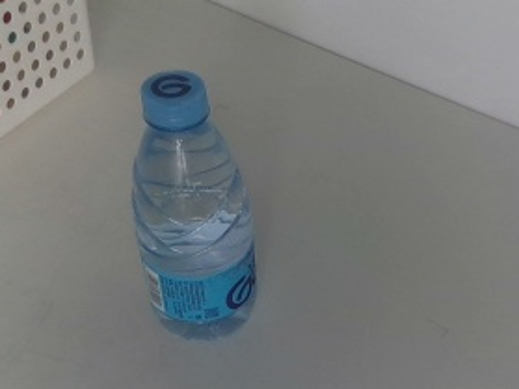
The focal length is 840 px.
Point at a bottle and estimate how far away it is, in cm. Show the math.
Location: (192, 213)
Edge pixels: (135, 214), (247, 195)
Span in pixels = sqrt((247 - 135)**2 + (214 - 195)**2) = 114 px
Actual span ~ 6.2 cm
Depth = focal length * actual span / span in pixels = 840 * 6.2 / 114 = 45.7 cm
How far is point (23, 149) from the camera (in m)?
0.66
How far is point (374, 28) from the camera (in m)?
0.69
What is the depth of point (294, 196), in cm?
62.4
